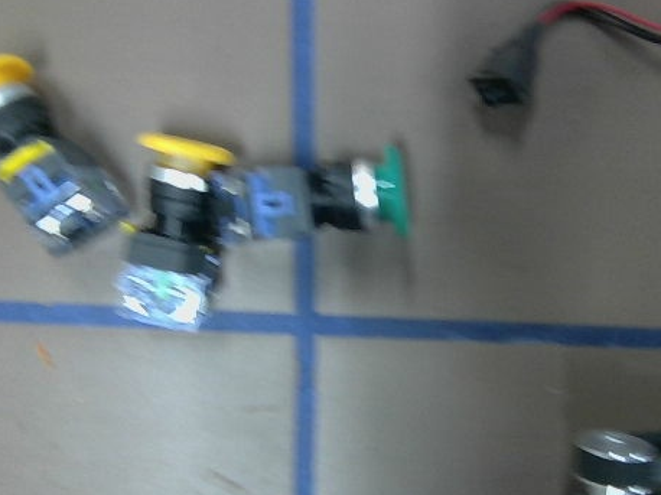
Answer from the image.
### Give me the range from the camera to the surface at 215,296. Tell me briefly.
The depth is 0.312 m.

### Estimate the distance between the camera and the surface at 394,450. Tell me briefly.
Roughly 0.313 m from the viewpoint.

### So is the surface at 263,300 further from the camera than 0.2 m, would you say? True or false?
true

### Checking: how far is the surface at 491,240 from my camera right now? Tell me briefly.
I'd estimate 0.305 m.

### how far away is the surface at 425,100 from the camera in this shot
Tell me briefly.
0.302 m, roughly.

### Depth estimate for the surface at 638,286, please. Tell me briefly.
About 0.305 m from the camera.

